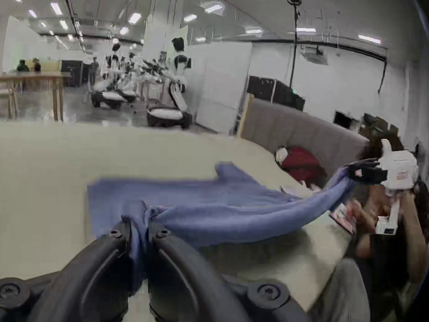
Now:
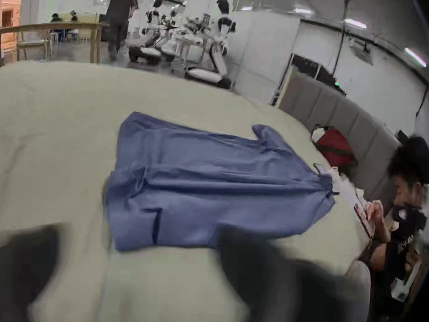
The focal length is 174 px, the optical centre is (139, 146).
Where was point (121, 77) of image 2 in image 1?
[85, 137]
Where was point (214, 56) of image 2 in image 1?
[173, 94]
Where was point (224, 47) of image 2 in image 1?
[182, 84]
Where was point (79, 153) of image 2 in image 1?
[56, 233]
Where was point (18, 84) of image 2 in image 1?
out of view
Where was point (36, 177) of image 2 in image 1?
[22, 260]
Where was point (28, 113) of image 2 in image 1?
[1, 189]
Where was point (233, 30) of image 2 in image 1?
[189, 66]
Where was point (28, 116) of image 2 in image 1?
[1, 193]
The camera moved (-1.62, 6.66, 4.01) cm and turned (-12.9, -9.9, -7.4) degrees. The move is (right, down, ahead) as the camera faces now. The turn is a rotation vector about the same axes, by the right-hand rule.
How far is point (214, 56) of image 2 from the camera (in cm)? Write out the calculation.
In image 1: (173, 94)
Lens distortion: too large to triangulate
Estimated depth ≈ 219.9 cm
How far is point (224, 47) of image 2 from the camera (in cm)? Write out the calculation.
In image 1: (182, 84)
Lens distortion: too large to triangulate
Estimated depth ≈ 212.5 cm
